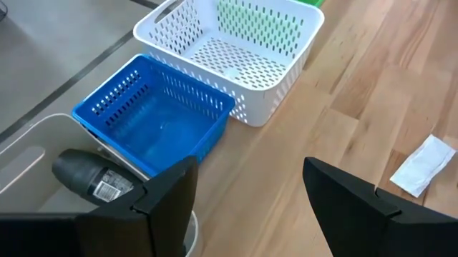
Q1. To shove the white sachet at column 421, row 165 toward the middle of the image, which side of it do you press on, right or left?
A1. Right.

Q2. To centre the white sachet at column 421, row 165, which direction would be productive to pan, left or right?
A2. Right.

